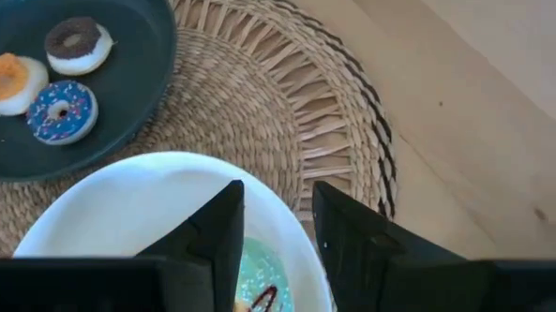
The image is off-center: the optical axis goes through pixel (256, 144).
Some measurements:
The donut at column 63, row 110's position minus the fingertip position, in camera axes x right, y down, z forward, units of cm: what is it?
Answer: (-15.4, -4.4, 11.5)
